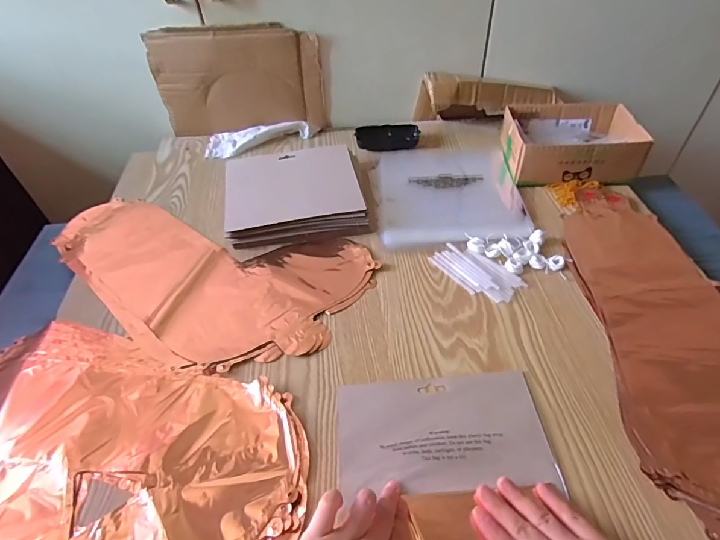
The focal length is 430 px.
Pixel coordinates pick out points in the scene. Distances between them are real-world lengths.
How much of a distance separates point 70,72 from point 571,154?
1004 mm

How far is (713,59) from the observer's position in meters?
0.855

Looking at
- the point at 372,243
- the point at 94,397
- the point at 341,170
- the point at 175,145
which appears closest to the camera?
the point at 94,397

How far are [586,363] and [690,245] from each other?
0.301m

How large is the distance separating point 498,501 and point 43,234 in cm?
75.2

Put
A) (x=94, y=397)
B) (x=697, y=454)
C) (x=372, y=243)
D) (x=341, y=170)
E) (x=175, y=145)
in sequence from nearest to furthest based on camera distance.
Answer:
(x=697, y=454)
(x=94, y=397)
(x=372, y=243)
(x=341, y=170)
(x=175, y=145)

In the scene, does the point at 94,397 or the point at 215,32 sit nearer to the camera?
the point at 94,397

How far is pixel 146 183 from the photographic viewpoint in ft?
2.401

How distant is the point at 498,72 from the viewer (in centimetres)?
107.0

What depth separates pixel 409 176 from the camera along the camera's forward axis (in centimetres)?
69.7

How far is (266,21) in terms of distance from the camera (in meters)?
0.699

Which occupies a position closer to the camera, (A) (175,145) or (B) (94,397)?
(B) (94,397)

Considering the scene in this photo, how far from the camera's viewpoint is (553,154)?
0.631m

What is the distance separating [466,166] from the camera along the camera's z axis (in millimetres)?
728

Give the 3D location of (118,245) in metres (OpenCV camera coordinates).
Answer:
(-0.353, -0.036, 0.634)

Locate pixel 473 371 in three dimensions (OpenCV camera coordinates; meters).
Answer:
(0.120, 0.108, 0.461)

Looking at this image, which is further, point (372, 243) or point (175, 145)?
point (175, 145)

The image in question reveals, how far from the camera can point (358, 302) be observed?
0.532m

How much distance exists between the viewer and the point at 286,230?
0.603 m

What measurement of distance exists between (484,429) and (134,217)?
585 mm

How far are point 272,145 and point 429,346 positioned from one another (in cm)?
51.1

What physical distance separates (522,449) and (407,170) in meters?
0.456

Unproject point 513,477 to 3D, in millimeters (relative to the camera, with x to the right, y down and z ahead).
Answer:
(136, 183, 384)
